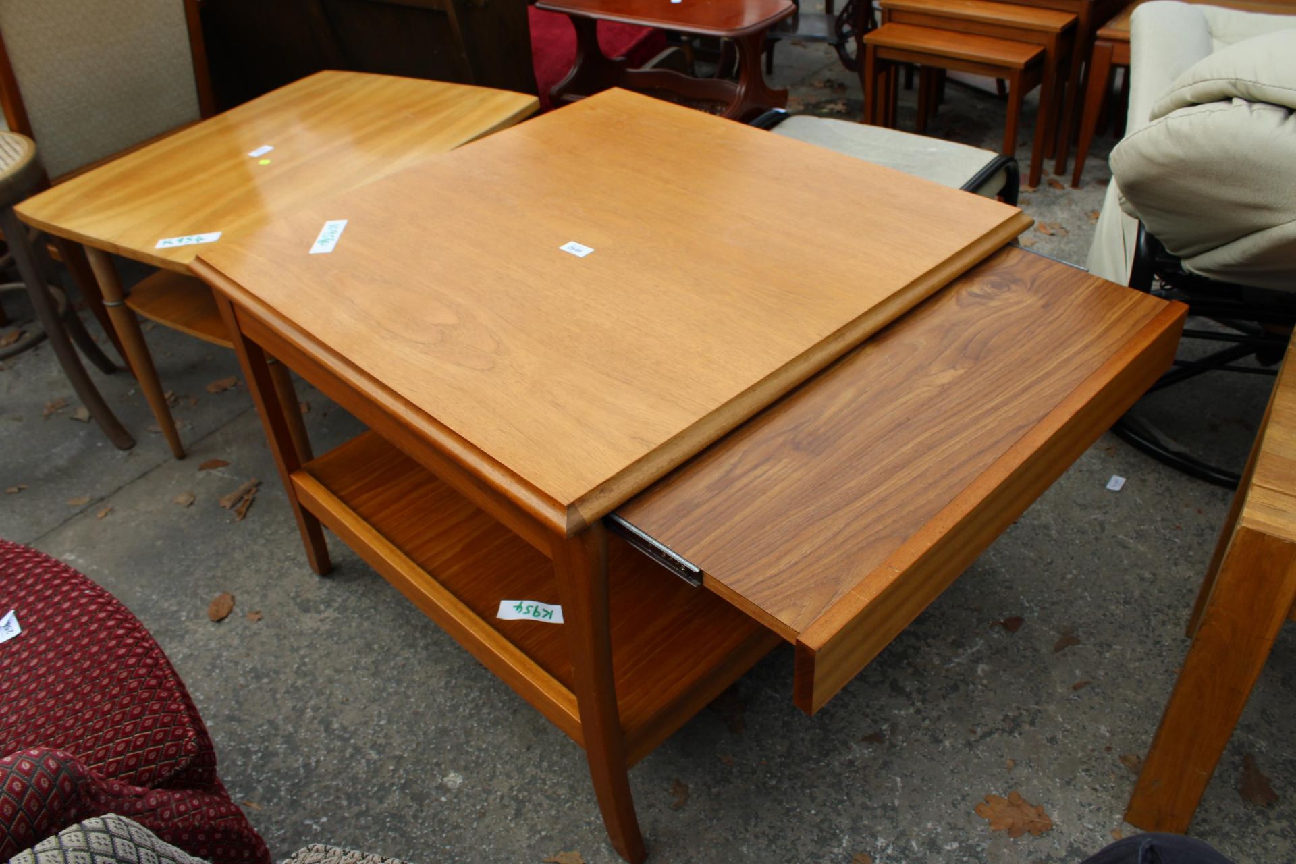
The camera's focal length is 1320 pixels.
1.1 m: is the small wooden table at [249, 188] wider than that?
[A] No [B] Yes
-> A
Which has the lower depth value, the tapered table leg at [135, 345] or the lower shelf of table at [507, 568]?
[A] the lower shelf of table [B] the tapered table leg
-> A
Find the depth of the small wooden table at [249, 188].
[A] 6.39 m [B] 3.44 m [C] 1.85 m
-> C
